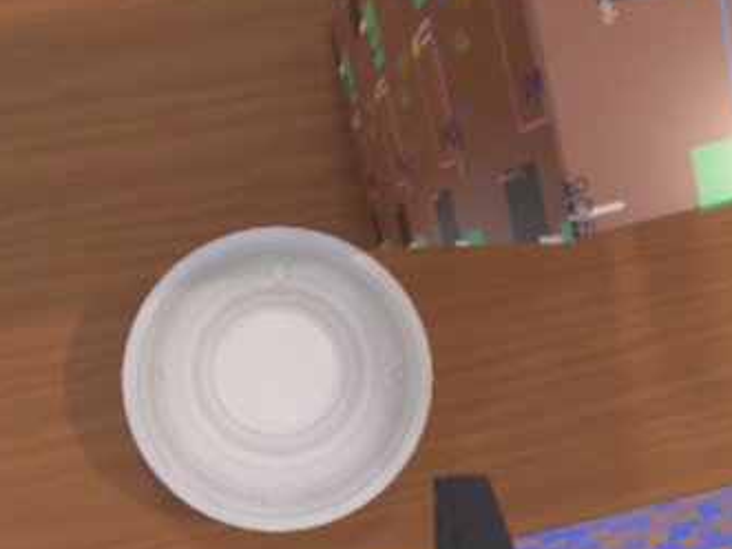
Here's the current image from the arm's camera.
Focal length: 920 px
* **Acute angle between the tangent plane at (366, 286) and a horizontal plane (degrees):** 61 degrees
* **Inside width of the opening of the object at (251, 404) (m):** 0.098 m
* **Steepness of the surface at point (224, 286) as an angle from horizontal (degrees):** 52 degrees
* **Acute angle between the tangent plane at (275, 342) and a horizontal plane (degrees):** 0 degrees
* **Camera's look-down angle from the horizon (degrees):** 83 degrees
